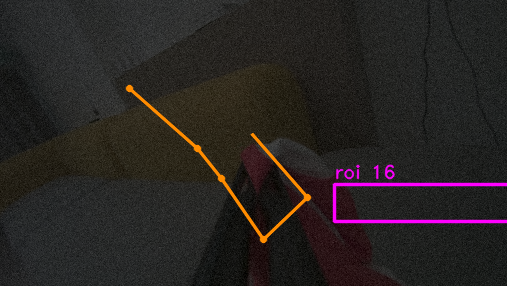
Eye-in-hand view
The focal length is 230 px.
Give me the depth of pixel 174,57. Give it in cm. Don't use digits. One hundred eighteen centimetres
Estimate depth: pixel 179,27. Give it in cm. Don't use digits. One hundred forty-one centimetres
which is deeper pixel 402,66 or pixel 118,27 Pixel 118,27
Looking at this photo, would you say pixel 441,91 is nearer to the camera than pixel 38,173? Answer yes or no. Yes
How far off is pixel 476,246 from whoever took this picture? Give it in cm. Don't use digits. Thirty centimetres
